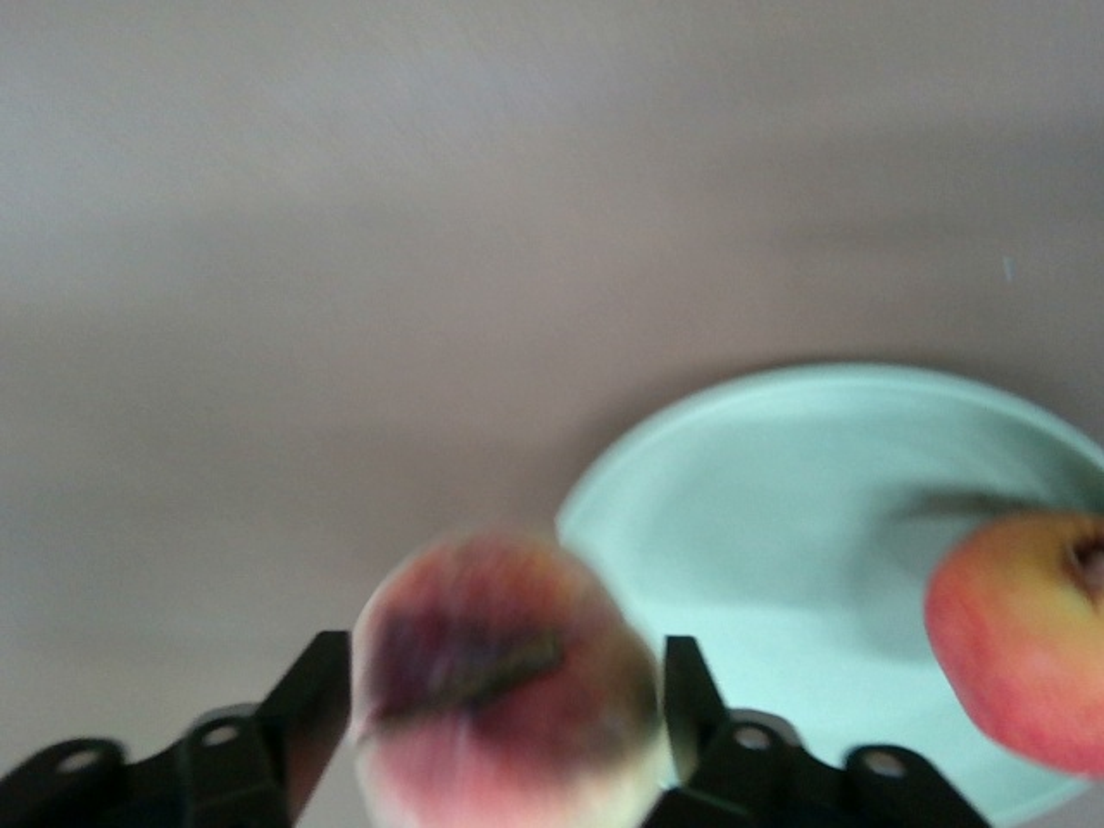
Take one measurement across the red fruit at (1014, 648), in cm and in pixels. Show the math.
Actual size ≈ 6.6 cm
Edges: (1014, 516), (1014, 752)
Size in the image = 752 - 516 = 236 px
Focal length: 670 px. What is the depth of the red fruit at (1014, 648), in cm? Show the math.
Depth = focal length × actual size / size in the image = 670 × 6.6 / 236 = 18.7 cm
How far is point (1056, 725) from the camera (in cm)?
17.7
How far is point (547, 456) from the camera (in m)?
0.277
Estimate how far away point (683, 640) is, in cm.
14.7
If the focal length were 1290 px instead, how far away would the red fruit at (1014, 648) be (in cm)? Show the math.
Depth = focal length × actual size / size in the image = 1290 × 6.6 / 236 = 36.1 cm
